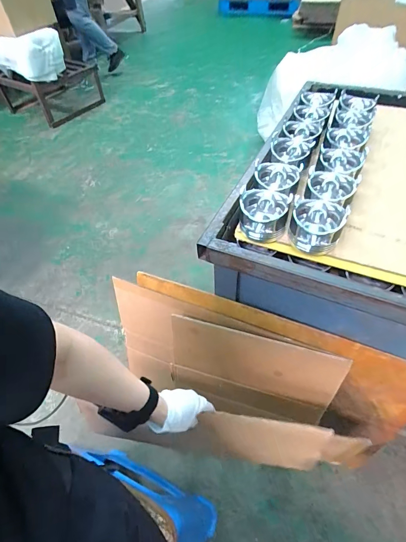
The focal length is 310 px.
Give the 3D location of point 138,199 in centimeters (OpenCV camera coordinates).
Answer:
(-35.6, -39.9, 169.8)

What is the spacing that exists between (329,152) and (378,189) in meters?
0.12

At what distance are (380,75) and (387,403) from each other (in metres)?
1.88

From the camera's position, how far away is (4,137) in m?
2.20

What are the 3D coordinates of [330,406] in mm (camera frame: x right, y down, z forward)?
(301, 321, 725)

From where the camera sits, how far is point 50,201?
5.535ft

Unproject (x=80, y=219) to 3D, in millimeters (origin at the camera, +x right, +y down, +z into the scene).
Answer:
(-621, -261, 1552)

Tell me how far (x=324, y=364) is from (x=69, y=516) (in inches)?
19.81

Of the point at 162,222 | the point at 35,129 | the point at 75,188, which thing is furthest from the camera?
the point at 35,129

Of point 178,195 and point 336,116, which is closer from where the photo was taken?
point 336,116

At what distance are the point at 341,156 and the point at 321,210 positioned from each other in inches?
7.11

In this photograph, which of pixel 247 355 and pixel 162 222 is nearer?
pixel 247 355

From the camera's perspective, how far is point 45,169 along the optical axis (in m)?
1.90

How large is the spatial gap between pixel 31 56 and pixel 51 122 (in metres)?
0.49

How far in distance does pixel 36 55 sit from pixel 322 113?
6.624 ft

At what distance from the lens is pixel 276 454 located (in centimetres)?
65.4

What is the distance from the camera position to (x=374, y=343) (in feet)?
1.80

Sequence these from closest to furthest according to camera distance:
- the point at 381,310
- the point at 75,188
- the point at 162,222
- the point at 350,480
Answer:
1. the point at 381,310
2. the point at 350,480
3. the point at 162,222
4. the point at 75,188

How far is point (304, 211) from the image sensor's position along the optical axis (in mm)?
556

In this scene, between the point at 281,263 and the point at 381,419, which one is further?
the point at 381,419

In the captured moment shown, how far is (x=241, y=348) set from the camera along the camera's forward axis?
64.9cm

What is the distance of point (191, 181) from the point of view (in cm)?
178.4

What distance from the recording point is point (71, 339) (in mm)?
383
